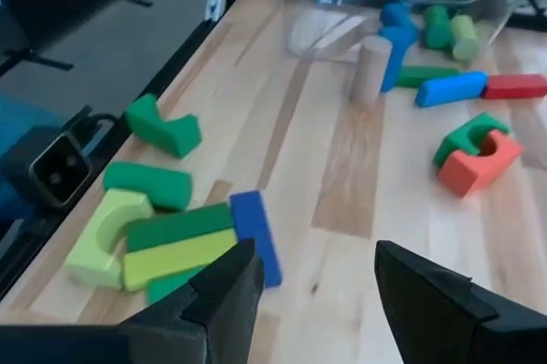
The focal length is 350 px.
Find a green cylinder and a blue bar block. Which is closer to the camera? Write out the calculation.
Green cylinder: pixel (466, 41), depth ≈ 40.3 cm
Blue bar block: pixel (447, 90), depth ≈ 35.8 cm
Compare the depths: 35.8 < 40.3
Answer: blue bar block
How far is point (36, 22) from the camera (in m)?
1.903
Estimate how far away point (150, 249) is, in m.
0.236
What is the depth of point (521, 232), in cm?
27.3
